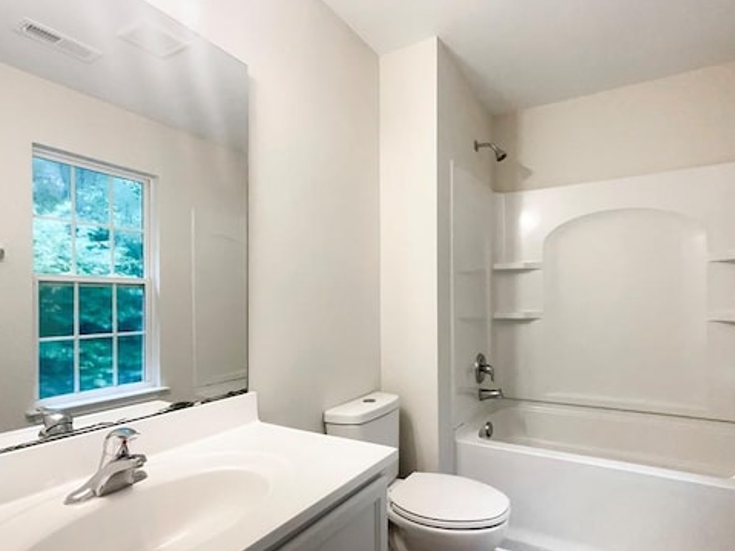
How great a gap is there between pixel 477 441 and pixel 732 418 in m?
1.41

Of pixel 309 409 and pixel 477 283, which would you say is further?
pixel 477 283

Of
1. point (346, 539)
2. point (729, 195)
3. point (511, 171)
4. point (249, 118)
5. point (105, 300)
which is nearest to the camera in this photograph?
point (346, 539)

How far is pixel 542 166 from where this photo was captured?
2.65 metres

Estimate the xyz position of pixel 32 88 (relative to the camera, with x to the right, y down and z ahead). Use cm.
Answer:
(-73, -41, 100)

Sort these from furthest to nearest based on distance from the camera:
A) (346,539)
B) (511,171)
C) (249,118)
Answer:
(511,171)
(249,118)
(346,539)

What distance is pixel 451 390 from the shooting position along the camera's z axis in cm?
202

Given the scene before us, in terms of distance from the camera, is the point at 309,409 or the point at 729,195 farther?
the point at 729,195

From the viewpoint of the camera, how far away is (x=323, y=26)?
181 cm

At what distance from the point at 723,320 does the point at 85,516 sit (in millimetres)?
2753

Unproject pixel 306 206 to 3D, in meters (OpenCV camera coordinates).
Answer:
(-0.23, -0.27, 1.66)

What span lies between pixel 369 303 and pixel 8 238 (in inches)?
52.5

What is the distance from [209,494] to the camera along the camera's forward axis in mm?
998

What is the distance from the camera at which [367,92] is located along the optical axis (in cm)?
207

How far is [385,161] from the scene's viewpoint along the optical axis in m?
2.11

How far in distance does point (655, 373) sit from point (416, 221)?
169 centimetres

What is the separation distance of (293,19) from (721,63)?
7.50 feet

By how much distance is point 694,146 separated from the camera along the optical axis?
217cm

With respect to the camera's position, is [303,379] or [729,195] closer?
[303,379]

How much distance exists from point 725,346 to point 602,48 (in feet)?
5.67

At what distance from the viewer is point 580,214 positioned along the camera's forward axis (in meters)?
2.40

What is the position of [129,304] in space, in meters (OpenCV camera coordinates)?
(-0.63, 0.08, 1.14)

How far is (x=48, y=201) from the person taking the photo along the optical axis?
3.22 ft
